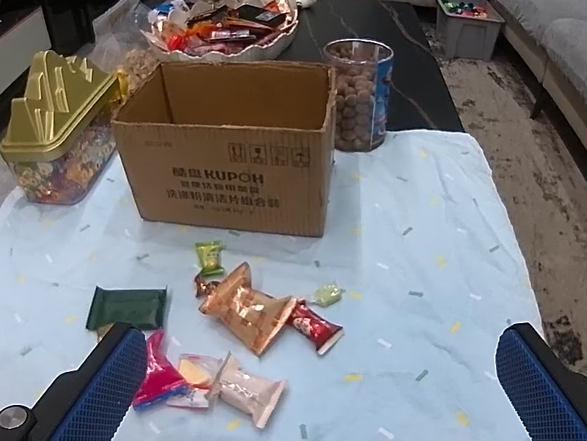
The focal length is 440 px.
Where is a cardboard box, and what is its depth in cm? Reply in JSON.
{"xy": [219, 146], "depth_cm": 42.1}
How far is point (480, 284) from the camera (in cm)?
45.0
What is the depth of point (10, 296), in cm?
42.1
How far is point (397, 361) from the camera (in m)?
0.387
